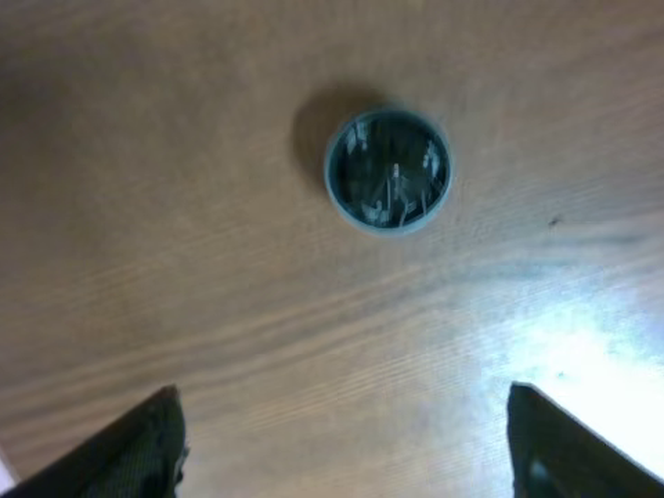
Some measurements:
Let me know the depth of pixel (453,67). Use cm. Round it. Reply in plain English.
Its depth is about 20 centimetres.
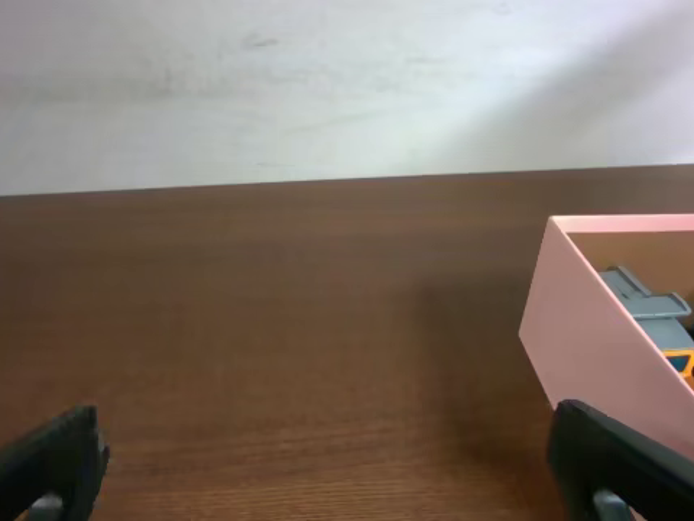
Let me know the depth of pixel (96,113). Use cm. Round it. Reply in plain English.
Its depth is about 56 centimetres.
